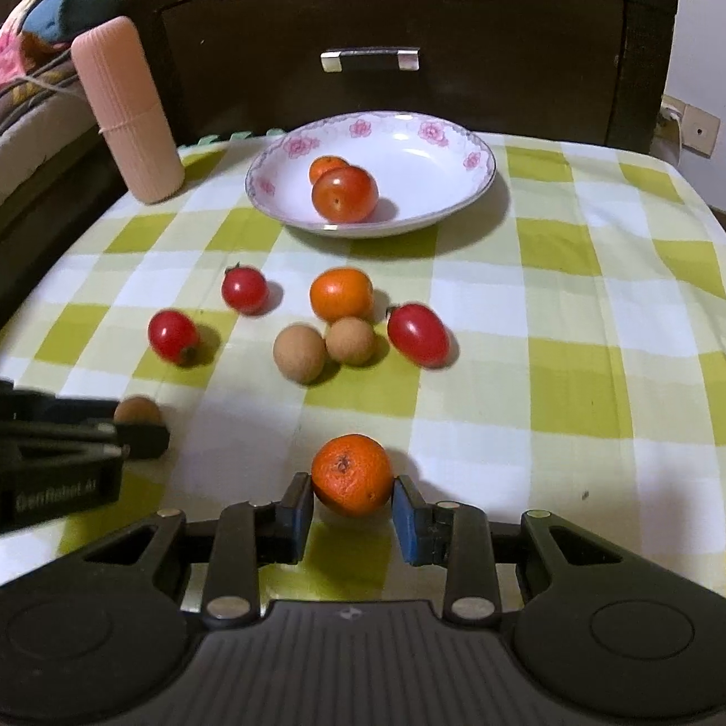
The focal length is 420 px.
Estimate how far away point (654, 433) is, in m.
0.169
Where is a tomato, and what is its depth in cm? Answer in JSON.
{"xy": [344, 195], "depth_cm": 24.2}
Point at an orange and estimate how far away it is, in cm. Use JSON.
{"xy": [350, 469], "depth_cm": 13.8}
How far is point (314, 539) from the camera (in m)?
0.171
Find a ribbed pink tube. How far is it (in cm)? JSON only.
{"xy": [121, 114], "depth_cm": 25.4}
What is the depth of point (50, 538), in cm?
17.5
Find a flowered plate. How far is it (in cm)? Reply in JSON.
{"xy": [428, 165], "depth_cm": 30.3}
